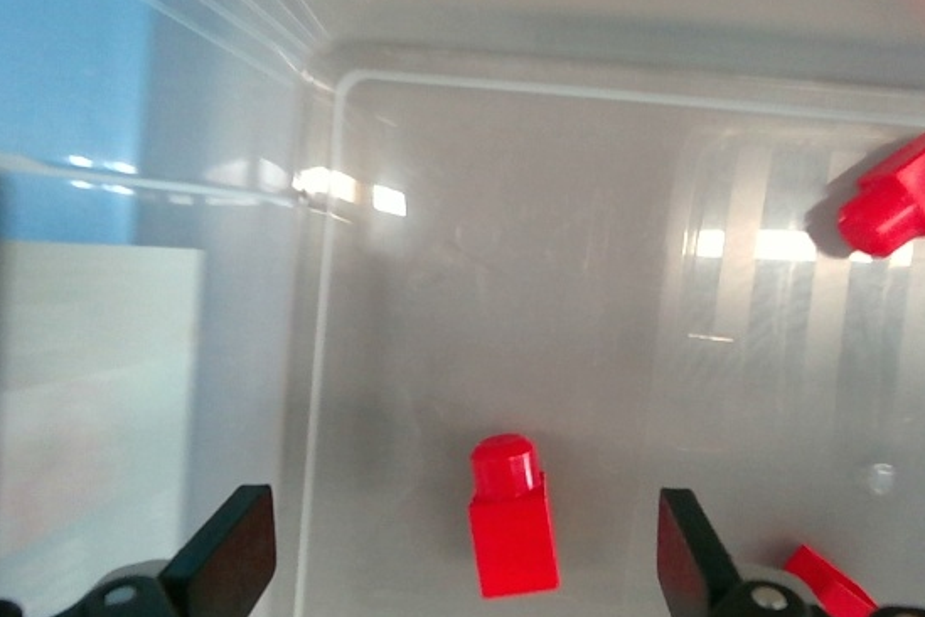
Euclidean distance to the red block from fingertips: 9cm
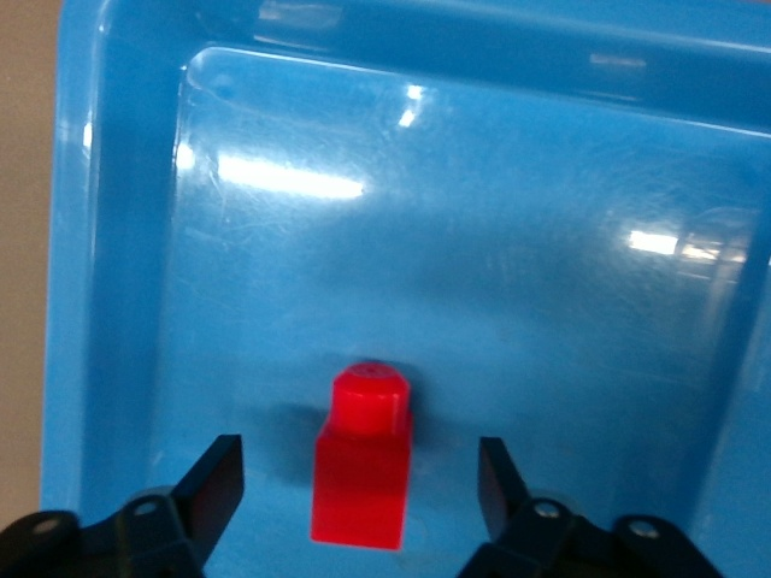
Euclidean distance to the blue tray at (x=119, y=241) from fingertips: 11cm
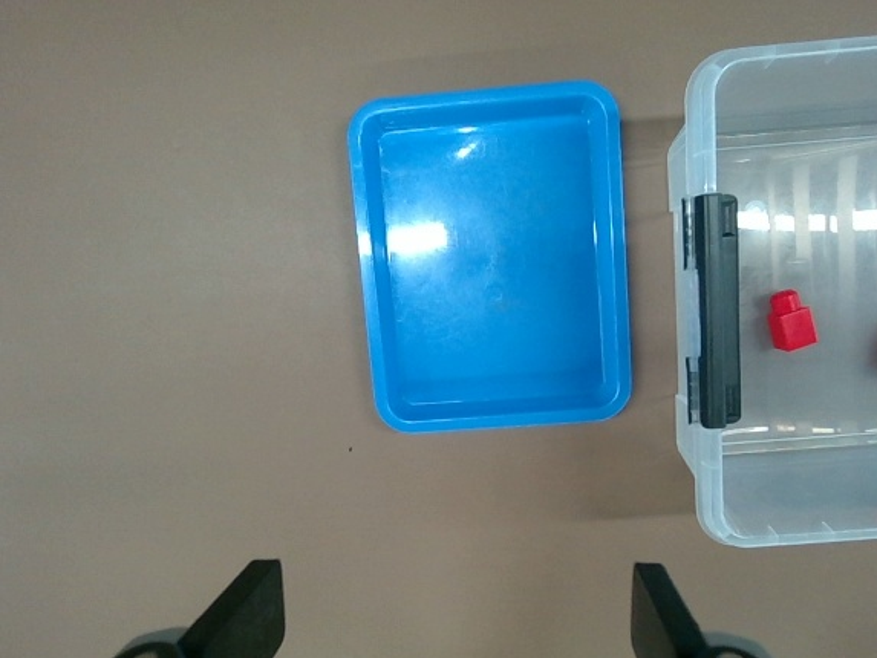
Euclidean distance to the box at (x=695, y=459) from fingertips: 37cm
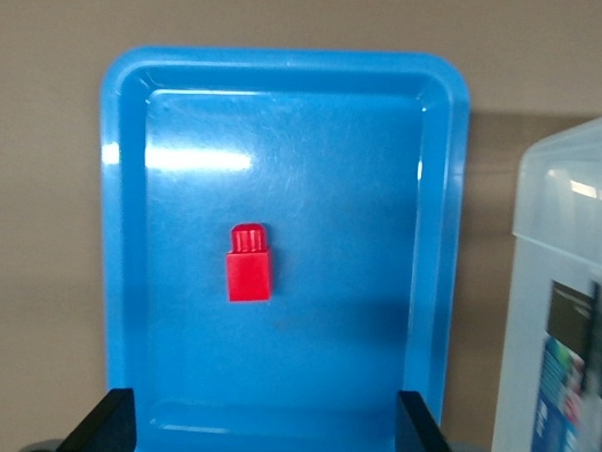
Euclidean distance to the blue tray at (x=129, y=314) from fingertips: 22cm
